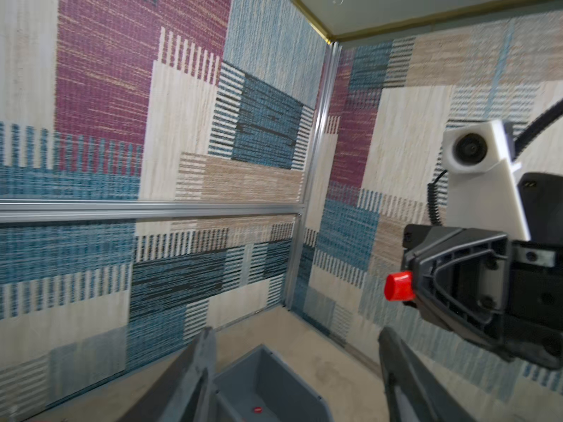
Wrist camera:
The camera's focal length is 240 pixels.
Along the gripper's pointing direction, would the red cap @ (x=399, y=291) lie beyond a 1.2 centimeters advance? Return a boolean.
true
Should the hand be moved left or right to match up with the red cap @ (x=399, y=291)?
The lateral correction needed for the red cap @ (x=399, y=291) is to the right.
